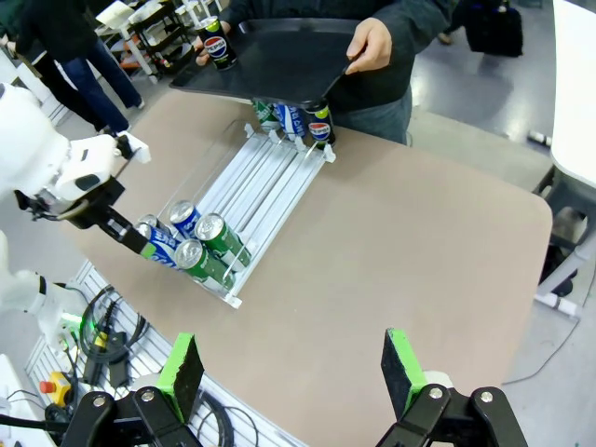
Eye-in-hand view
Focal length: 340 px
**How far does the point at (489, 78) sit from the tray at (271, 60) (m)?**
2.062 meters.

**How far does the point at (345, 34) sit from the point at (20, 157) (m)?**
0.580 meters.

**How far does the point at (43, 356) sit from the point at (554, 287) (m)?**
1.982 meters.

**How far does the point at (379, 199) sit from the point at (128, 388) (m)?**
0.759 meters.

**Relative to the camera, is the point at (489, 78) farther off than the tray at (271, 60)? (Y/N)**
Y.

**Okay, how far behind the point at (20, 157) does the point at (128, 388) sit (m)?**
0.443 meters.

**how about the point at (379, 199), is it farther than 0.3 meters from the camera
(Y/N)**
Y.

